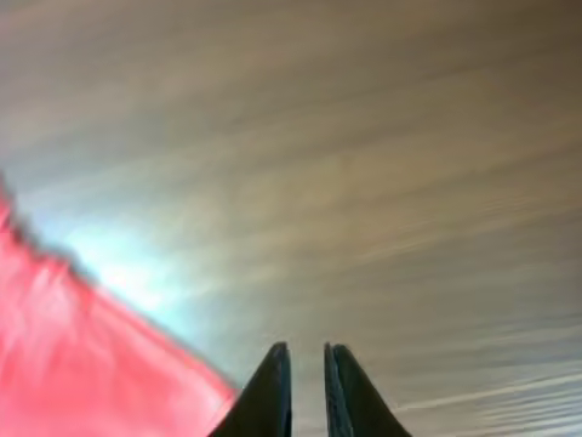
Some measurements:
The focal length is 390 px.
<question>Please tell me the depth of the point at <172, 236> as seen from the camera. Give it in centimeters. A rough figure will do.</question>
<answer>37cm</answer>
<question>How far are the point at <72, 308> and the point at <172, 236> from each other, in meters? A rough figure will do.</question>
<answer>0.12m</answer>
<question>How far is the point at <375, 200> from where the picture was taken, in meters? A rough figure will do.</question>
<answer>0.33m</answer>
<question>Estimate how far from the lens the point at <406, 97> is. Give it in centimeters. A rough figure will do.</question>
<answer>34cm</answer>
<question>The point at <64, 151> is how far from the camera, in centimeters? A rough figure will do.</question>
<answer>42cm</answer>
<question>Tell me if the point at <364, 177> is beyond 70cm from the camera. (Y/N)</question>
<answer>N</answer>
